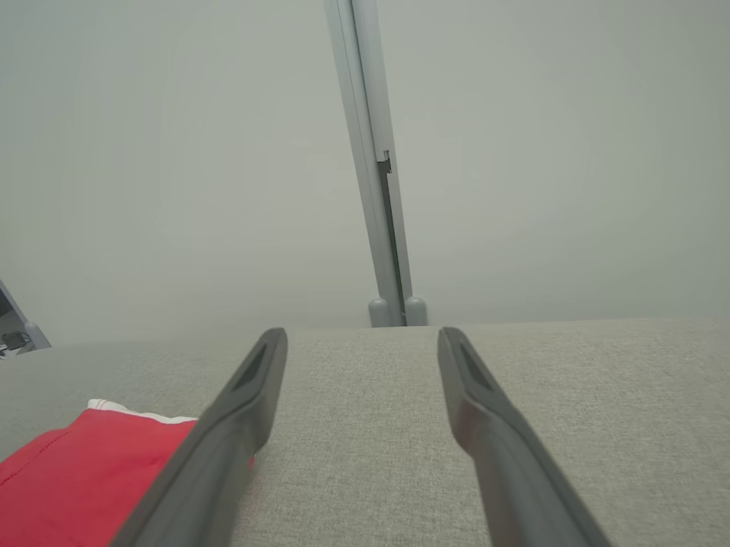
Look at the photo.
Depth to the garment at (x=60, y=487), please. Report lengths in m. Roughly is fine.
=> around 0.19 m
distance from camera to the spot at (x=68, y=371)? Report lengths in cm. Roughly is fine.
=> around 43 cm
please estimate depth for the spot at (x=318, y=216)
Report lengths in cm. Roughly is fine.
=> around 69 cm
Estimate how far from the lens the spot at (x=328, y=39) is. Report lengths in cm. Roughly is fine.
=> around 57 cm
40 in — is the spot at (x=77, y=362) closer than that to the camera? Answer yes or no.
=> yes
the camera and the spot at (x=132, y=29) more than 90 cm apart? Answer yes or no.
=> no
